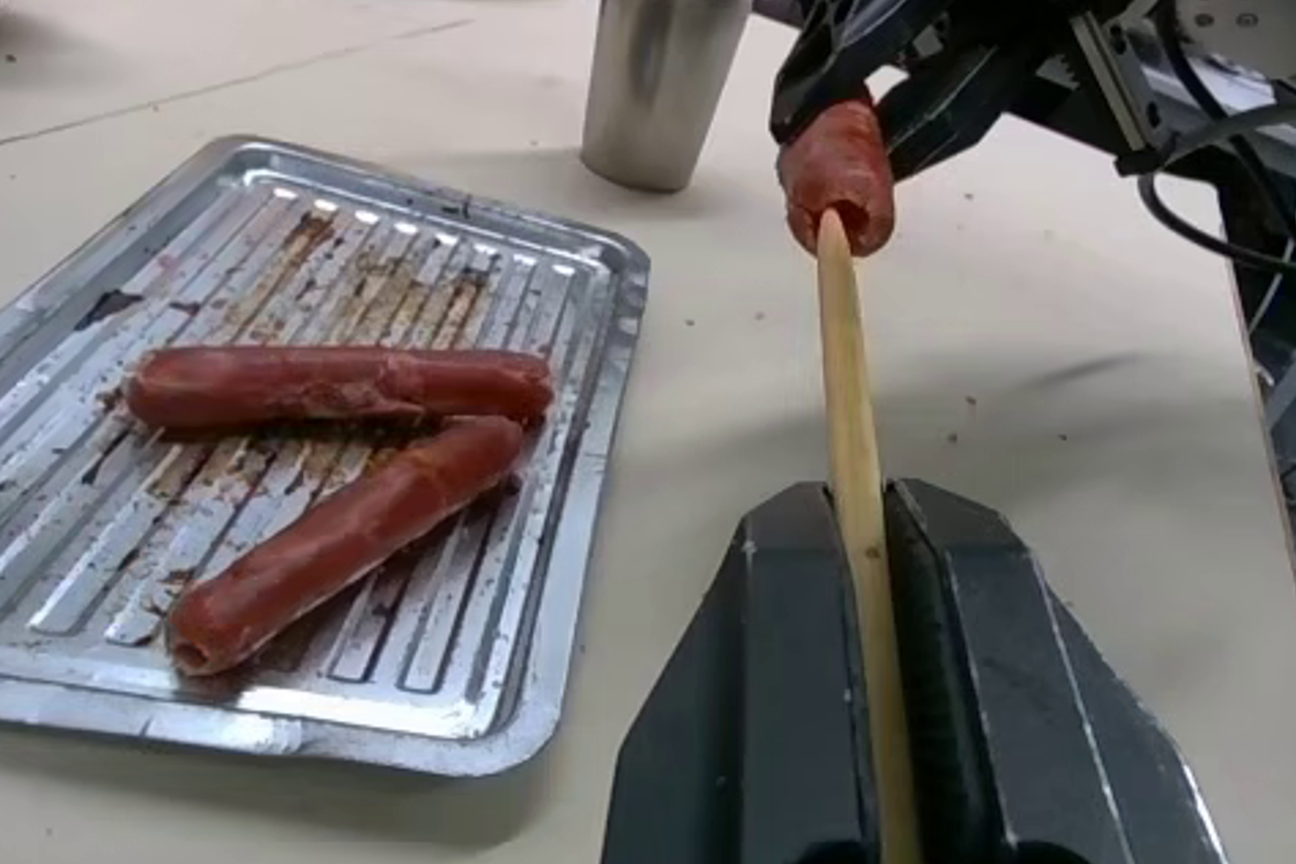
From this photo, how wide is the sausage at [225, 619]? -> 1.6cm
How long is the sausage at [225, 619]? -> 8.5cm
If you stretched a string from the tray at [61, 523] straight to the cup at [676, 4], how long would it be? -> 28.2cm
